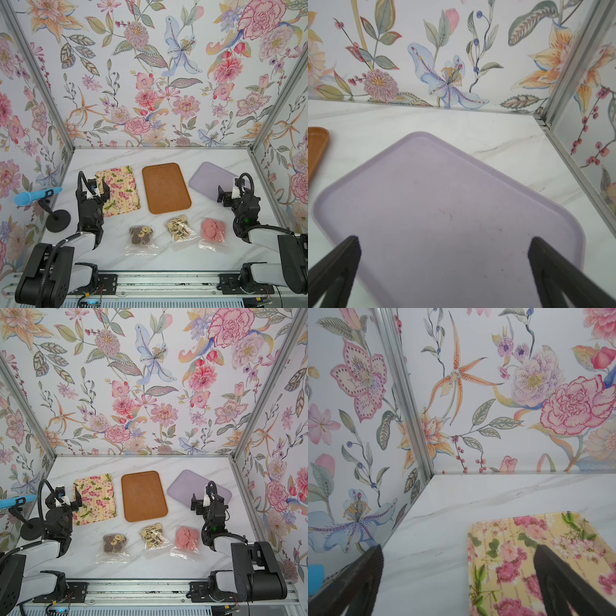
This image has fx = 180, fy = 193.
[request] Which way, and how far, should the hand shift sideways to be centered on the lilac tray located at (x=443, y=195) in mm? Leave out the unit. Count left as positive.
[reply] 3
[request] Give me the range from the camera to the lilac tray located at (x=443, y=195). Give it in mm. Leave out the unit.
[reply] 261
